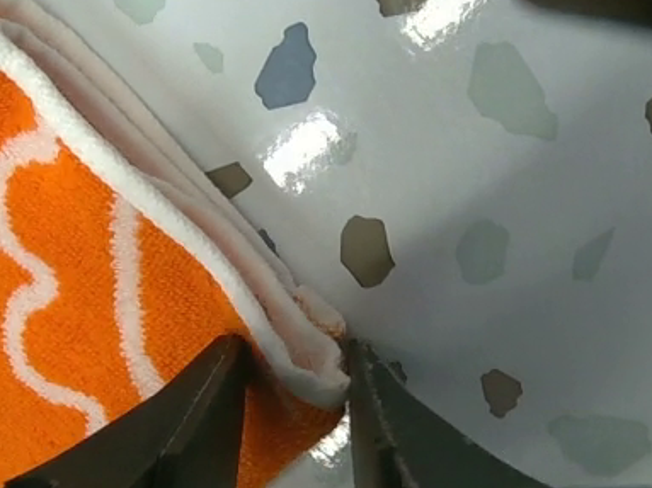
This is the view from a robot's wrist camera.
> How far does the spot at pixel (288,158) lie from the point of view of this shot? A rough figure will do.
15 centimetres
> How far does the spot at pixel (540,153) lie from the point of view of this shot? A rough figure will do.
13 centimetres
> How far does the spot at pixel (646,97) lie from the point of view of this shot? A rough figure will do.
12 centimetres
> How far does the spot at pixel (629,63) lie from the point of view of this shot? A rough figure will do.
12 centimetres
